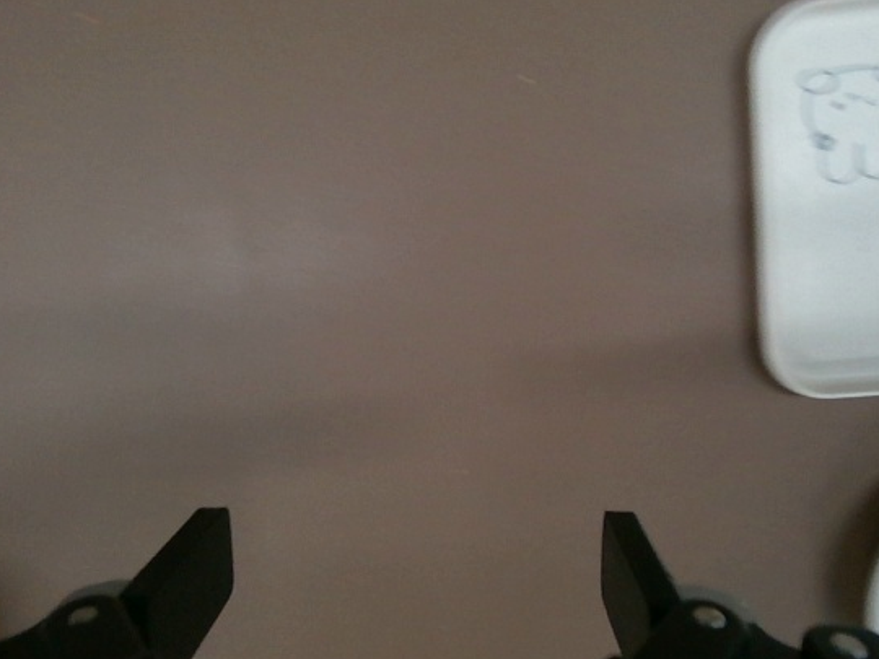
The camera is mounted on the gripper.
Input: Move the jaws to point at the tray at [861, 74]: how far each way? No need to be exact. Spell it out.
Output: twenty-three centimetres to the right; seventeen centimetres up
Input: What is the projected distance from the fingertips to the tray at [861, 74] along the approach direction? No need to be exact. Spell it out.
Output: nineteen centimetres
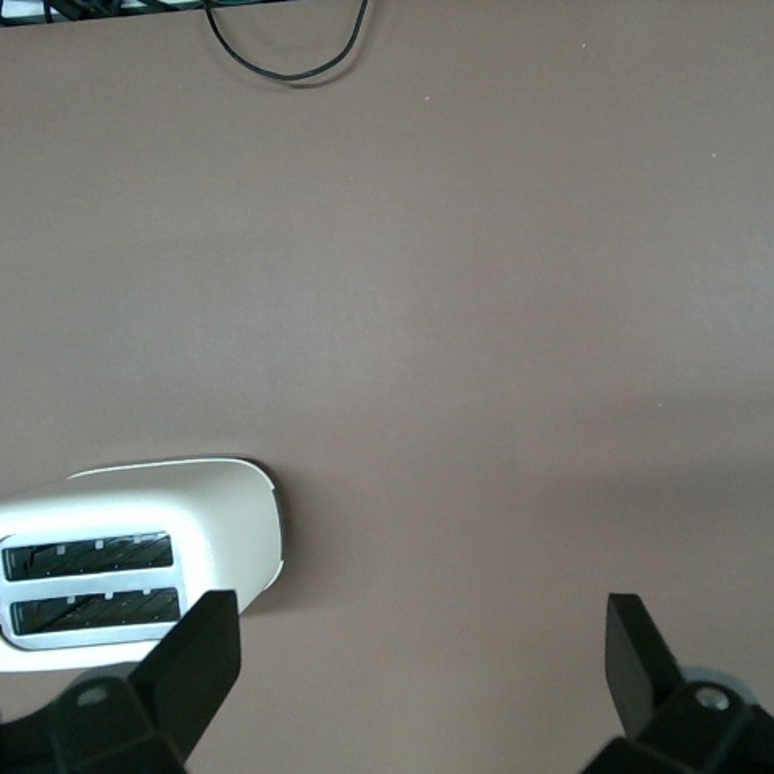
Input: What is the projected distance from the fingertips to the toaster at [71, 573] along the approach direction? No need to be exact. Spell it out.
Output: thirty-one centimetres
